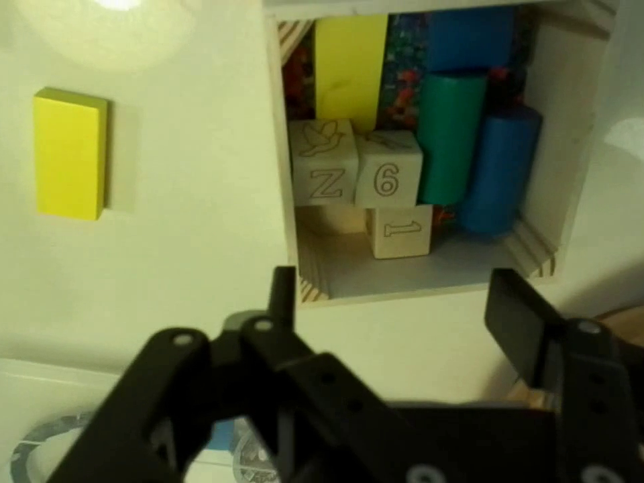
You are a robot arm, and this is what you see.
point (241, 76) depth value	232mm
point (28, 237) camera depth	262mm
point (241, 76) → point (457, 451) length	197mm
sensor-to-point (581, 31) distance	197mm
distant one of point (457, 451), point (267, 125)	Point (267, 125)
